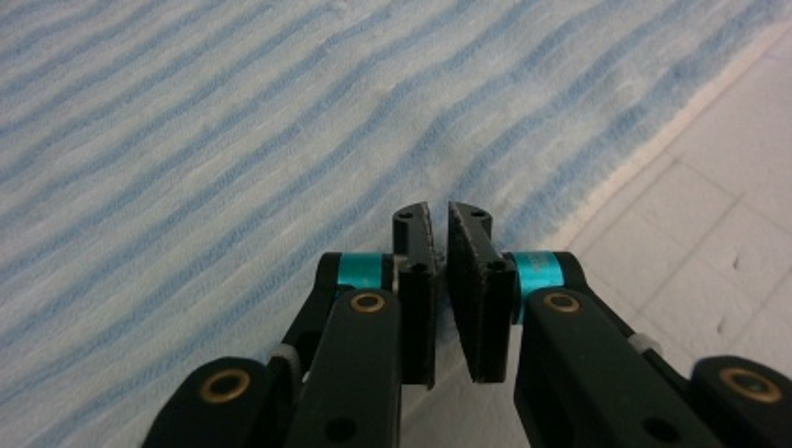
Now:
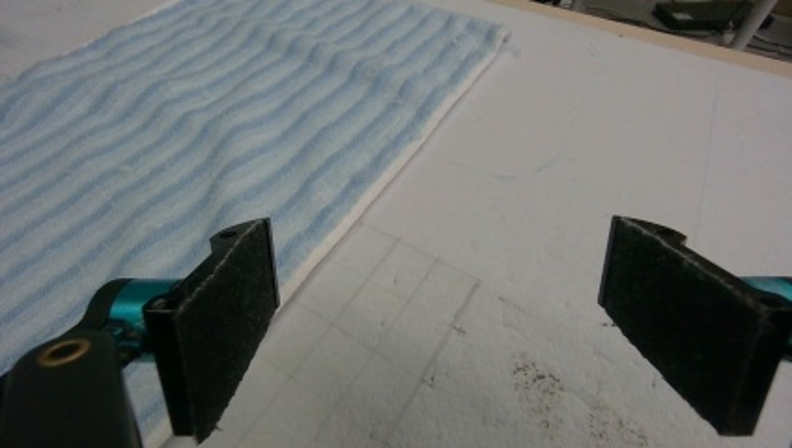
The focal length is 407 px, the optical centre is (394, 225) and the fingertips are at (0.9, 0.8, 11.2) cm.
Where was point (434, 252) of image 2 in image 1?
out of view
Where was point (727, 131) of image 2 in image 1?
out of view
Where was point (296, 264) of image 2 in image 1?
[592, 182]
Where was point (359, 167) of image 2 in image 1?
[685, 50]
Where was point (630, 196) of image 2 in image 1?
out of view
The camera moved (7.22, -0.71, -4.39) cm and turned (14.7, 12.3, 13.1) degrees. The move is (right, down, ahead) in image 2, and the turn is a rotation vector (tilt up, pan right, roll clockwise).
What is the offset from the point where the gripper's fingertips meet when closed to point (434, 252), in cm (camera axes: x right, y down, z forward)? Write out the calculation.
Match in image 1: out of view, so can't triangulate
Estimated depth ≈ 17.7 cm
Right of the camera = (x - centre x) · depth / focal length = (434 - 394) · 17.7 / 407 = 1.7 cm
Down from the camera = (y - centre y) · depth / focal length = (252 - 225) · 17.7 / 407 = 1.2 cm
From the fingertips = (right, down, depth) - fingertips = (1.7, 1.2, 17.7) - (0.9, 0.8, 11.2) = (0.8, 0.4, 6.5) cm
Is that point where the fingertips would close? no
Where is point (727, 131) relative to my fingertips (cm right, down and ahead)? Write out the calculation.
Match in image 1: out of view, so can't triangulate
Estimated depth ≈ 23.4 cm
Right of the camera ≈ 19.4 cm
Down from the camera ≈ -5.4 cm
From the fingertips = (right, down, depth) - fingertips = (19.4, -5.4, 23.4) - (0.9, 0.8, 11.2) = (18.5, -6.2, 12.2) cm
Is that point where the fingertips would close? no
